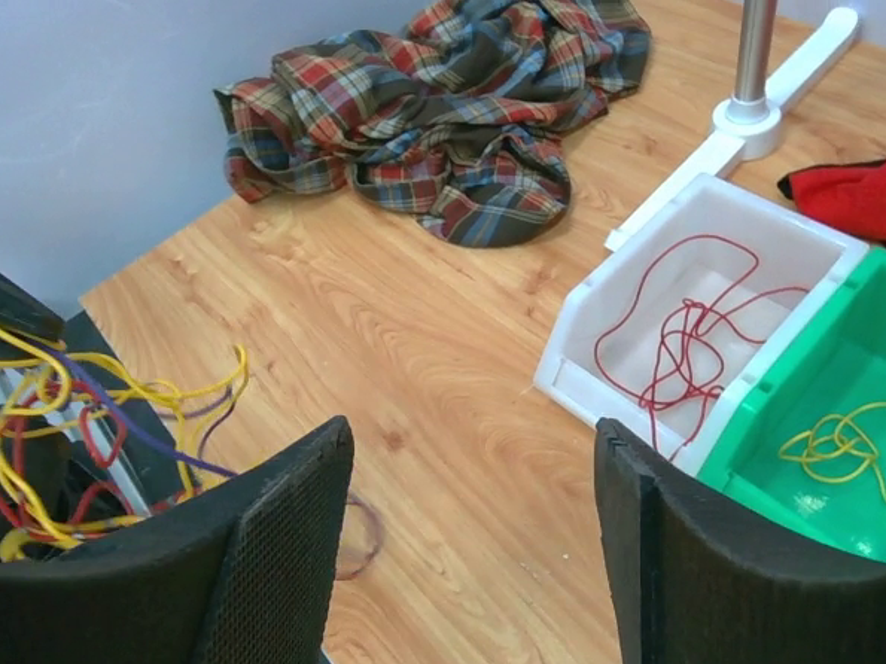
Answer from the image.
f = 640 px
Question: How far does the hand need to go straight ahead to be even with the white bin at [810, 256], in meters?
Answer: Roughly 0.223 meters.

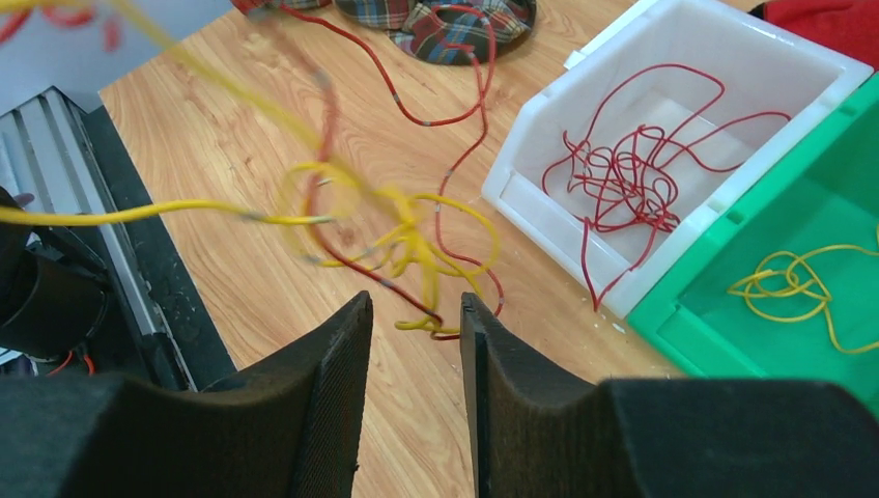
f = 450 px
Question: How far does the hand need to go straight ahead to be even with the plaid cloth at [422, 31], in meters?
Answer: Roughly 0.324 meters.

